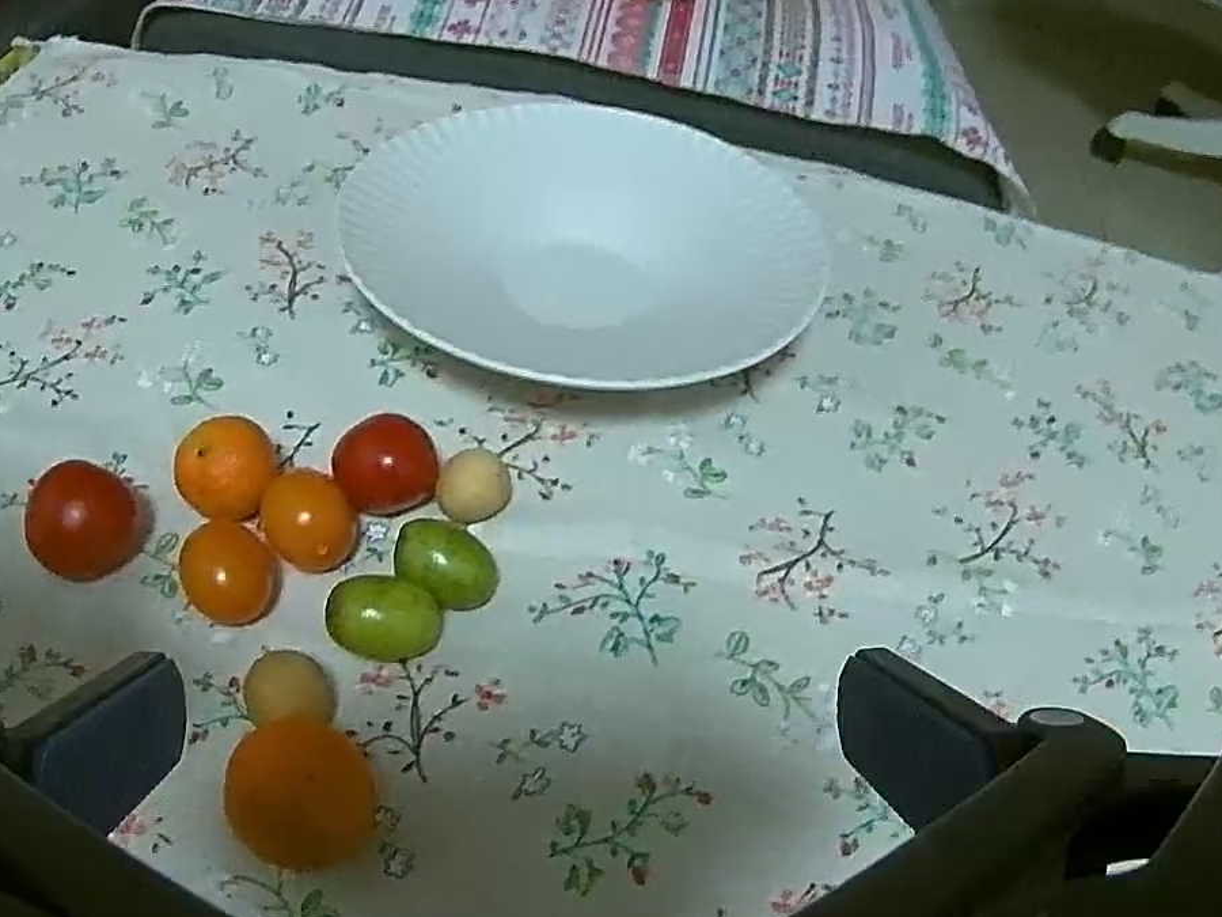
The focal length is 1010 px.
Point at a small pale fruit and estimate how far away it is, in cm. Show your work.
Location: (289, 684)
Edge pixels: (241, 691), (333, 685)
Size in pixels = sqrt((333 - 241)^2 + (691 - 685)^2) = 92 px
True size ≈ 2.7 cm
Depth = focal length * true size / size in pixels = 1010 * 2.7 / 92 = 29.6 cm
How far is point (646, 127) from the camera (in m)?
0.490
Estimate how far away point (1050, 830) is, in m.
0.067
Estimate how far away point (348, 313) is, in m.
0.432
